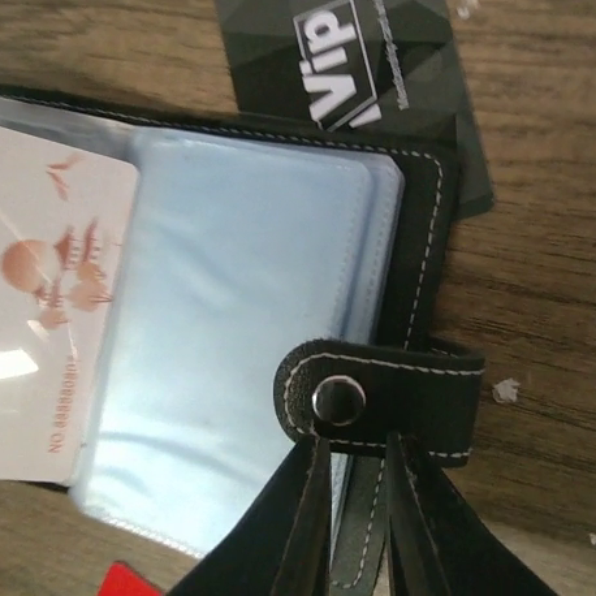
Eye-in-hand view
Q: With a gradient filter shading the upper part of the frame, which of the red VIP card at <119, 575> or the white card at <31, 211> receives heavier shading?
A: the white card
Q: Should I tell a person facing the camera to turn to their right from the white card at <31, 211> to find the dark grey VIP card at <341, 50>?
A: no
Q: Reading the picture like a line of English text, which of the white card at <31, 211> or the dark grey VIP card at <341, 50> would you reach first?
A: the white card
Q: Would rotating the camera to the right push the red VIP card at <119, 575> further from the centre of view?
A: yes
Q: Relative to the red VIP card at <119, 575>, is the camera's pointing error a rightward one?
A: yes
